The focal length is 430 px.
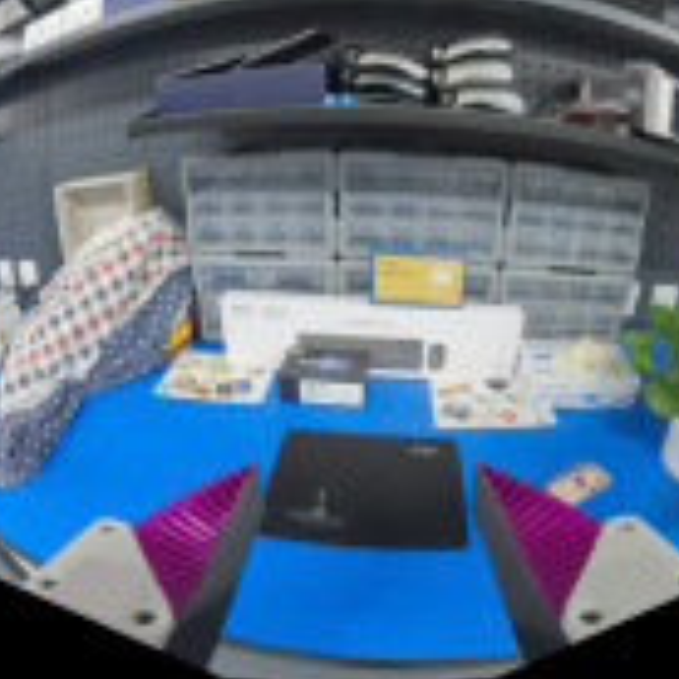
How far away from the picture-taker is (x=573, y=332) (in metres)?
0.763

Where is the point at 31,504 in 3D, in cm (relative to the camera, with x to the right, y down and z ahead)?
(-45.9, 25.7, 47.6)

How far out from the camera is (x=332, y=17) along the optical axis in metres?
0.672

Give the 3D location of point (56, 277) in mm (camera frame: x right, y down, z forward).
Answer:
(-625, -120, 790)

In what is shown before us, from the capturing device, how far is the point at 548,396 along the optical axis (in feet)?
2.179

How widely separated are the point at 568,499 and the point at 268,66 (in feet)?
2.572

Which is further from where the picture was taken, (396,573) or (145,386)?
(145,386)

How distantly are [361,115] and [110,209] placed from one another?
74.4cm

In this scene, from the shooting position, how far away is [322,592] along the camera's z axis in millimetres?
414

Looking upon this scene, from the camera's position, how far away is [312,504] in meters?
0.527

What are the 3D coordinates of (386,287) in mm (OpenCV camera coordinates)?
(76, -84, 698)

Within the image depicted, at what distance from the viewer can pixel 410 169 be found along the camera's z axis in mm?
659

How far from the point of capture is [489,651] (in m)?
0.328

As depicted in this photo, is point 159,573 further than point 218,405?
No

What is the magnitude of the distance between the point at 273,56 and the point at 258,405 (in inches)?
22.45

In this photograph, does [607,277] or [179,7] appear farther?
[607,277]

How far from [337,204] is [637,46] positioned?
0.743 meters

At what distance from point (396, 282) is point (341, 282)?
12.2cm

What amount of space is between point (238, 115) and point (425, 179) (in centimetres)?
31.9

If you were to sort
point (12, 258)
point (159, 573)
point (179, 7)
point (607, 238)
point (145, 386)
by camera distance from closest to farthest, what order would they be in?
1. point (159, 573)
2. point (179, 7)
3. point (607, 238)
4. point (145, 386)
5. point (12, 258)

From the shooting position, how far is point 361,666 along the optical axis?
34.6cm

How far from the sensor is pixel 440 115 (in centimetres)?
48.0

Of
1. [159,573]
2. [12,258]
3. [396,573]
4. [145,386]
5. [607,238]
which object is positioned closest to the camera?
[159,573]
